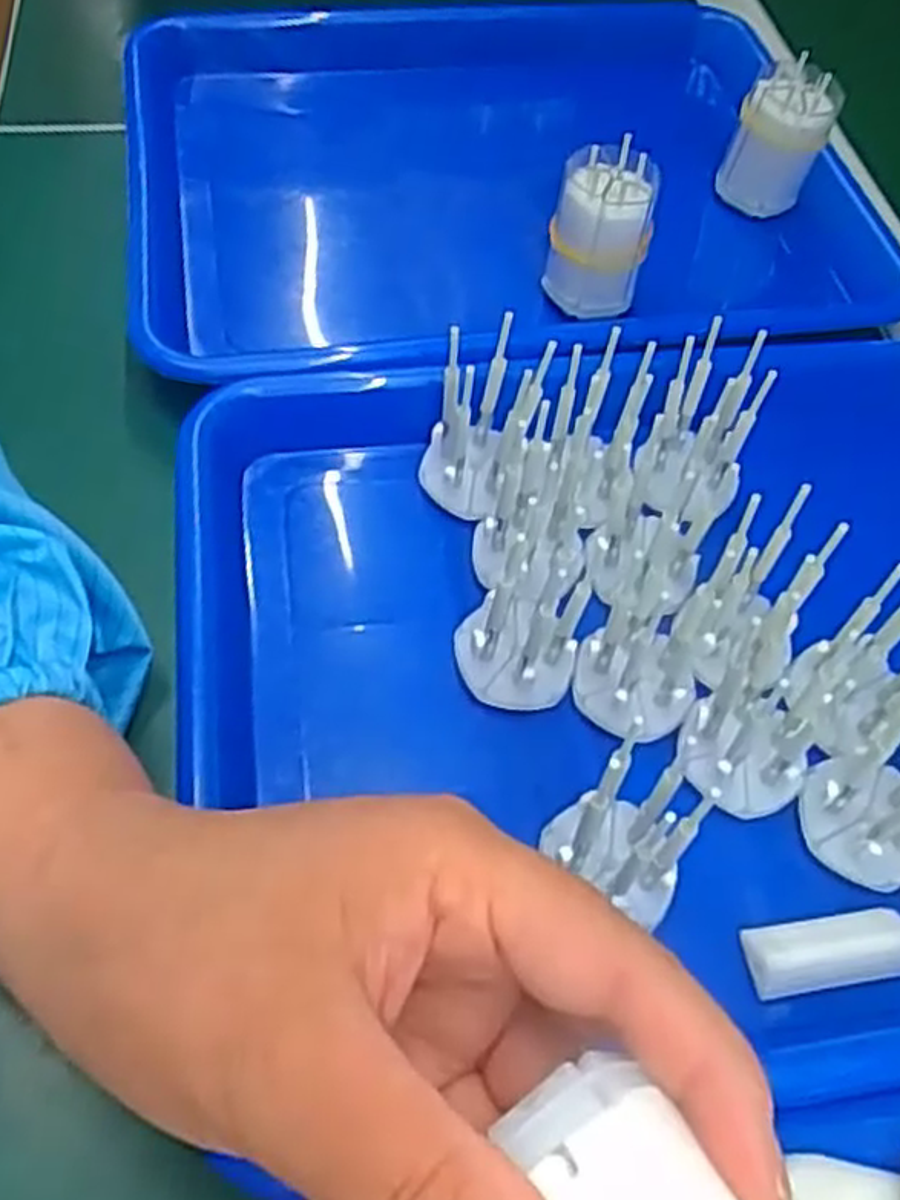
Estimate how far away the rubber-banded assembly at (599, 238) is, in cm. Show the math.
Edge pixels: (625, 134), (579, 320)
Actual size ≈ 7.9 cm
Size in the image = √((625 − 579)² + (320 − 134)²) = 192 px
Focal length ≈ 1040 px
Distance from the camera = focal length × actual size ÷ size in the image = 1040 × 7.9 ÷ 192 = 42.8 cm
